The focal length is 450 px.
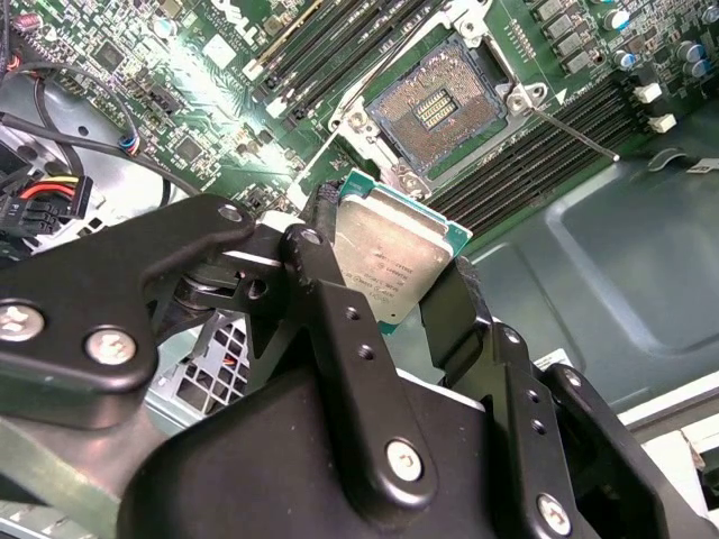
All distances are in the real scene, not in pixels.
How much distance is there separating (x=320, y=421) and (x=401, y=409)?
0.013 m

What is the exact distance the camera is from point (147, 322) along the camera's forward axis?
0.070 m

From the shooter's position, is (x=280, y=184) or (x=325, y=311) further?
(x=280, y=184)

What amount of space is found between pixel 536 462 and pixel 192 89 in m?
0.237

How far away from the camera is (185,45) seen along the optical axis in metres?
0.225

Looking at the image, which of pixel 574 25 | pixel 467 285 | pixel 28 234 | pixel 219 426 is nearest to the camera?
pixel 219 426

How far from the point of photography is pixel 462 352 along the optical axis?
0.427 ft

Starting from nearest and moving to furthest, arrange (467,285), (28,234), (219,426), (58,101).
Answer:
(219,426) < (467,285) < (28,234) < (58,101)

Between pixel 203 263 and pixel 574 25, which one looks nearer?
pixel 203 263

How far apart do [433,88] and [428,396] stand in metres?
0.187

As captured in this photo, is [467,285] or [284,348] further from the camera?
[467,285]

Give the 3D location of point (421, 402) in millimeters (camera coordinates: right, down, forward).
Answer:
(13, 27, 89)

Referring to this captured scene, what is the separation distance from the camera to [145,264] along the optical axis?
3.18 inches

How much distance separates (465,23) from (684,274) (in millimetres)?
152

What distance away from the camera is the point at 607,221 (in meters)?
0.238

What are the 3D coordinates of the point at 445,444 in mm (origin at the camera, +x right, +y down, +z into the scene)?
(16, 33, 82)

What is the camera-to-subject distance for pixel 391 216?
142mm

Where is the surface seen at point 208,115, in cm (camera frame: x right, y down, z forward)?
(-8.2, -8.3, 24.4)

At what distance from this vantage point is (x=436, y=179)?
26.0 cm

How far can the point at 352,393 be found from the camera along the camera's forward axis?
7.2cm

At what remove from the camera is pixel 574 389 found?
0.113 m

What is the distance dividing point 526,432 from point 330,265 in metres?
0.056

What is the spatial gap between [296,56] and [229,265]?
0.158 m
